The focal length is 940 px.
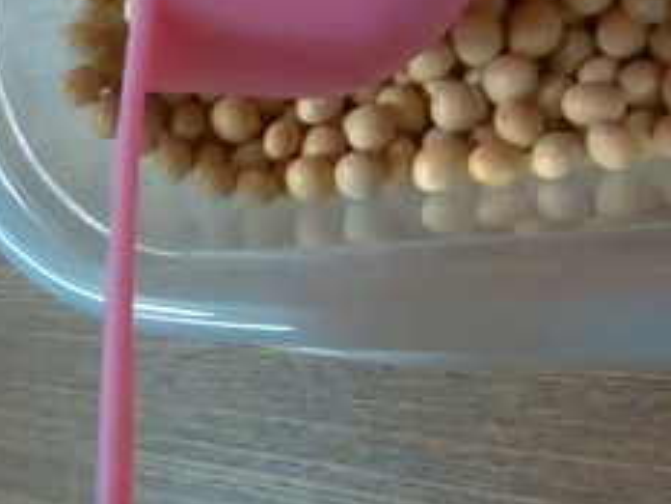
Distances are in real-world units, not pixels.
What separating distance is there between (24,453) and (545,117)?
0.543 feet

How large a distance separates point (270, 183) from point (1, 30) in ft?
0.143

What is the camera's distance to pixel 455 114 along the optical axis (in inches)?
5.12

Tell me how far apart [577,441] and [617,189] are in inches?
2.63

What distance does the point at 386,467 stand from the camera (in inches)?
7.52

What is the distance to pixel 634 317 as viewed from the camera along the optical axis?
0.312ft

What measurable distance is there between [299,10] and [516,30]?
0.033 metres

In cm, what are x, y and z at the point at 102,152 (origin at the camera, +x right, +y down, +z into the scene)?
(-3.3, -1.4, 12.9)

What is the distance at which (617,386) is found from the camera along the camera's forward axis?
0.169 m

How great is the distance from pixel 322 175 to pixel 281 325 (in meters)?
0.029

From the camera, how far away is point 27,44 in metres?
0.127

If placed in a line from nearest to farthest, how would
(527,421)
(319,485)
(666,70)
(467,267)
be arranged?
(467,267) → (666,70) → (527,421) → (319,485)

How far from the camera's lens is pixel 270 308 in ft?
0.358

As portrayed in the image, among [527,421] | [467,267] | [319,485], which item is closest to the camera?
[467,267]

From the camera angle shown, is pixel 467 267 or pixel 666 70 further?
pixel 666 70

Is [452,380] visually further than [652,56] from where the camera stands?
Yes

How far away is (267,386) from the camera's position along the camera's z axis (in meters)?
0.198

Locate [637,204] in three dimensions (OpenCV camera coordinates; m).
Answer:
(0.033, -0.006, 0.118)

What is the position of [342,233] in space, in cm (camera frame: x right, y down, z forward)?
(0.0, -0.2, 11.9)

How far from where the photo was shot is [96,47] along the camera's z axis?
13.2 centimetres

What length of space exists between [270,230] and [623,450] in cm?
8.1

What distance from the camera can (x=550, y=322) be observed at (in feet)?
0.319

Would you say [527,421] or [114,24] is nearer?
[114,24]
